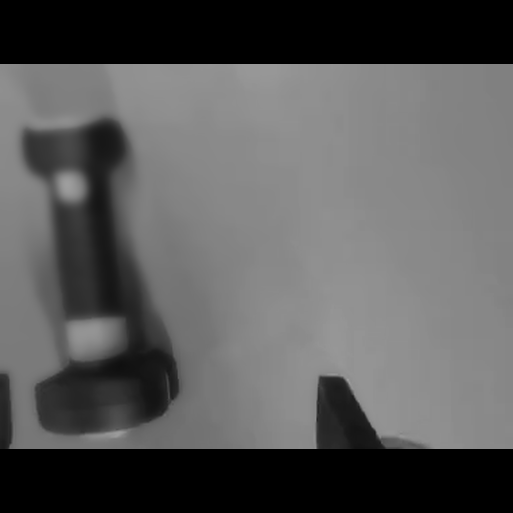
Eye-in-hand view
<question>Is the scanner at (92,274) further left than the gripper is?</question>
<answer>Yes.</answer>
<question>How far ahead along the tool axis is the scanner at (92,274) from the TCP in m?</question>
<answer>0.113 m.</answer>
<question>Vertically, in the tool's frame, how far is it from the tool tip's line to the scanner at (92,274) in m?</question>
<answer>0.005 m up.</answer>
